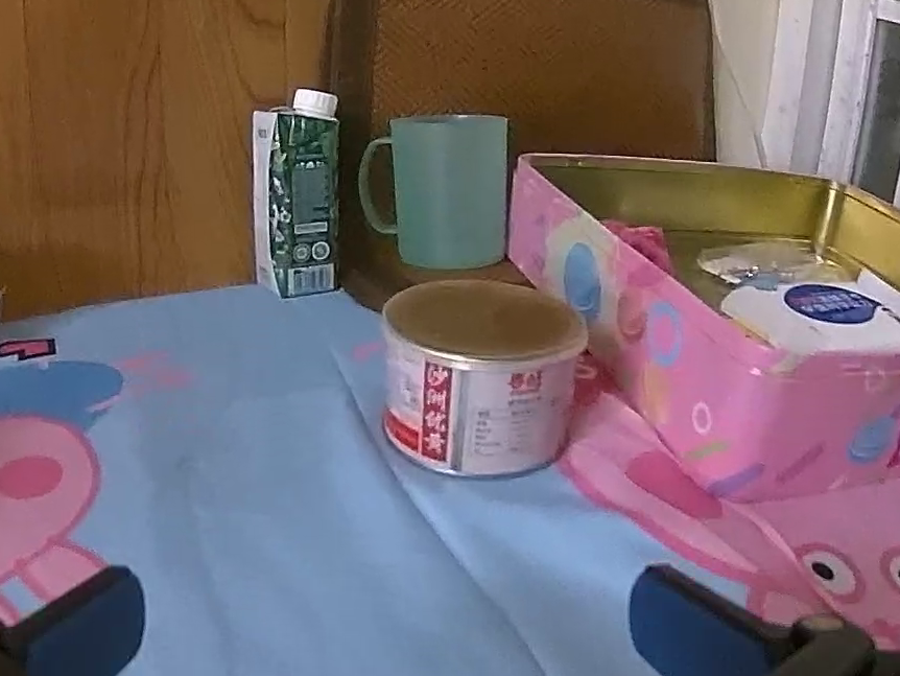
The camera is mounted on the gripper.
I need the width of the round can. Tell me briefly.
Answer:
Somewhere near 7.7 cm.
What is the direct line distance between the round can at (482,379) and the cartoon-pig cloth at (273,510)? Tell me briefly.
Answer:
Looks like 9.4 cm.
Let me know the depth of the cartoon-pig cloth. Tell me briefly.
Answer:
About 29.1 cm from the camera.
